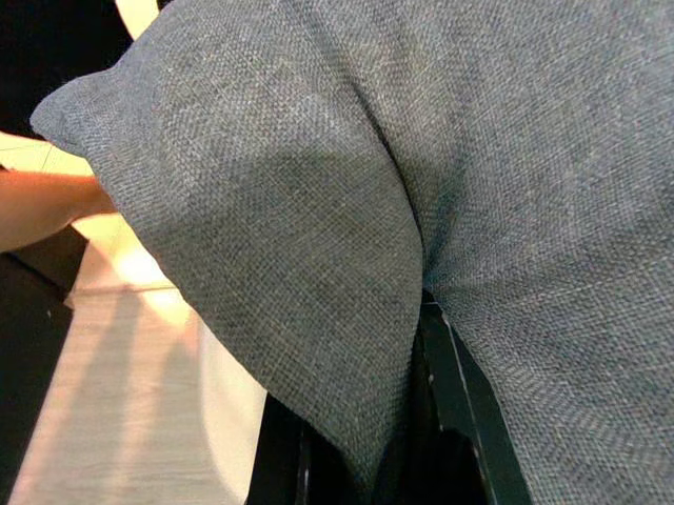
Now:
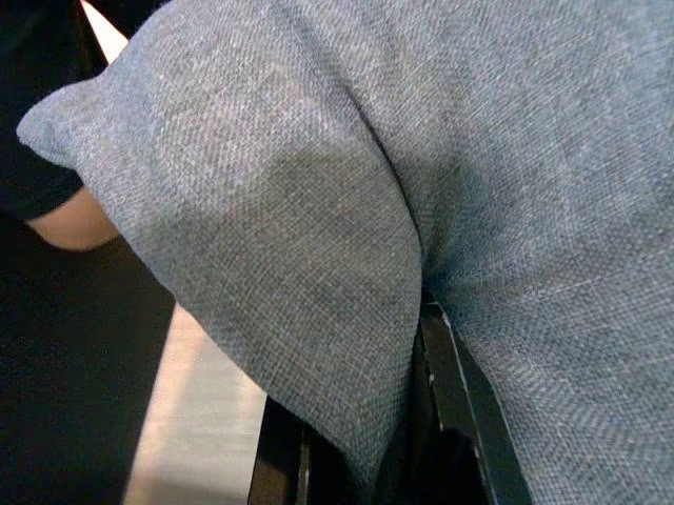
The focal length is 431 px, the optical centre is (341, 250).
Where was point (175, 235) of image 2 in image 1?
moved
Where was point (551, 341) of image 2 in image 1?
moved
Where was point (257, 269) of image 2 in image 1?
moved
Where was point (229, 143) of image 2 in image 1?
moved
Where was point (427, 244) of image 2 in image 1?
moved
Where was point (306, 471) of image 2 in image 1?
on the gripper
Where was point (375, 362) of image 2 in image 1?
moved
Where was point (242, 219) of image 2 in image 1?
moved
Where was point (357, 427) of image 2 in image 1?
moved
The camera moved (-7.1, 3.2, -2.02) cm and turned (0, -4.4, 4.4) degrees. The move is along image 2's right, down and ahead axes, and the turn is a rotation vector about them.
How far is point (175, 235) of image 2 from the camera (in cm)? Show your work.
In image 1: it moved, so can't triangulate
Depth by eye ≈ 6.5 cm
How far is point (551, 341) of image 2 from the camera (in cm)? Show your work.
In image 1: it moved, so can't triangulate
Depth by eye ≈ 8.2 cm
